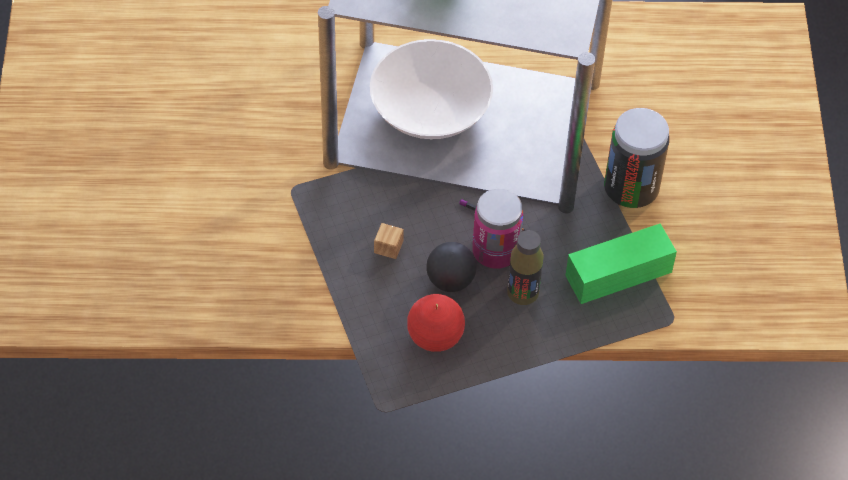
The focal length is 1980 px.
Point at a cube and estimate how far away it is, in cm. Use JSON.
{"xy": [388, 241], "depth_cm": 265.5}
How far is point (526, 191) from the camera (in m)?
2.74
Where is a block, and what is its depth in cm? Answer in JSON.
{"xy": [620, 263], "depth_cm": 261.9}
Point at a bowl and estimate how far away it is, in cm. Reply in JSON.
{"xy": [431, 88], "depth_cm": 283.1}
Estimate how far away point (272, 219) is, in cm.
271.1
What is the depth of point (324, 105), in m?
2.64
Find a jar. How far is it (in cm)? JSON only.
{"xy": [636, 158], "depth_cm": 263.5}
